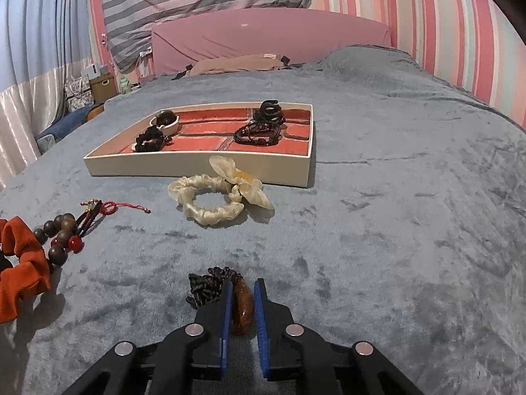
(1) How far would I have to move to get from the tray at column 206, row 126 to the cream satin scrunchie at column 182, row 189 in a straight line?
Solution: 253 millimeters.
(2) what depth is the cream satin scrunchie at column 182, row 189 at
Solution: 197 millimeters.
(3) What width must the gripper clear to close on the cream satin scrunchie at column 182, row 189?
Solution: 56 millimeters.
